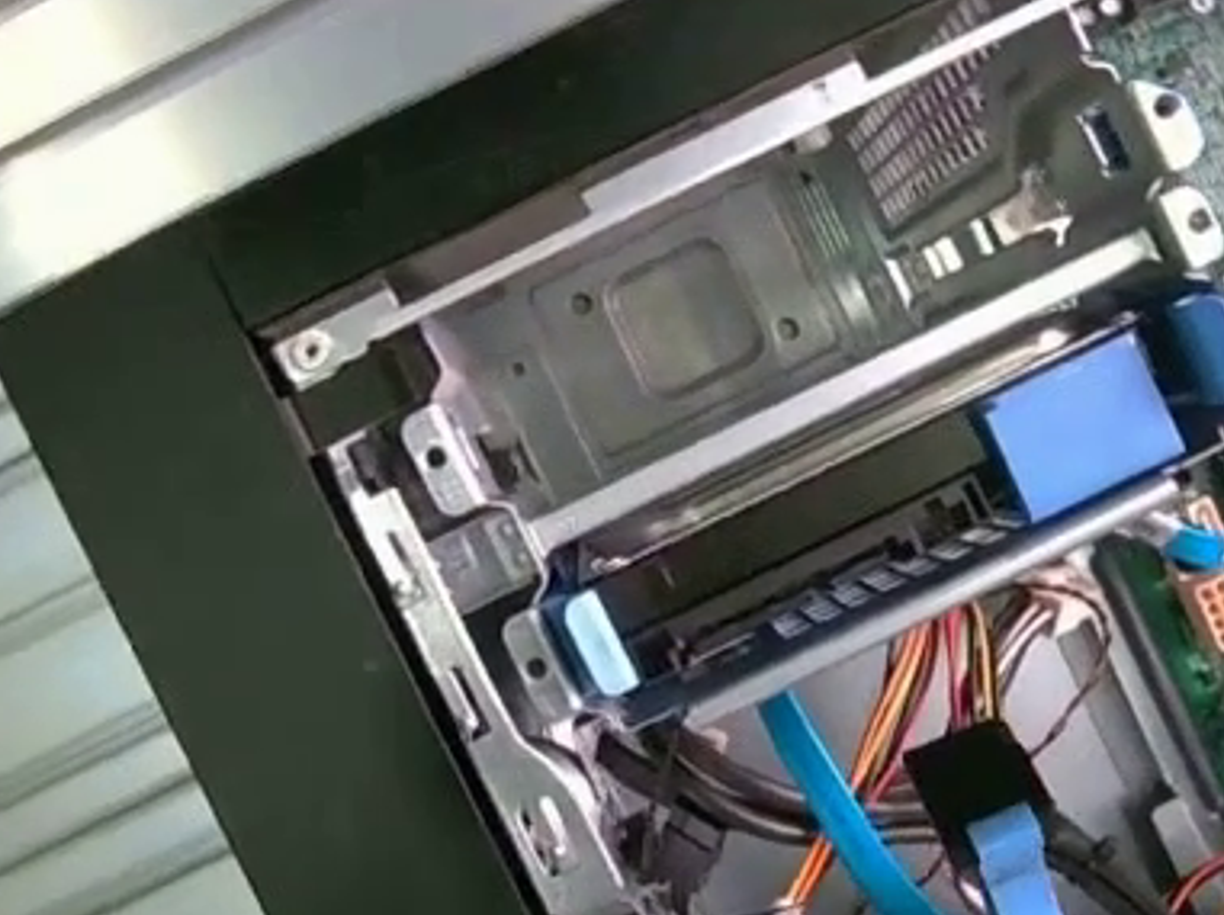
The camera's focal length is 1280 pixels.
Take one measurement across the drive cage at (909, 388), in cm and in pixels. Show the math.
Actual size ≈ 14.1 cm
Edges: (412, 645), (1223, 226)
Size in pixels = √((1223 - 412)² + (645 - 226)²) = 913 px
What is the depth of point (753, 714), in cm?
36.0
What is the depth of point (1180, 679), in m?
0.346
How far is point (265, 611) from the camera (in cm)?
18.6
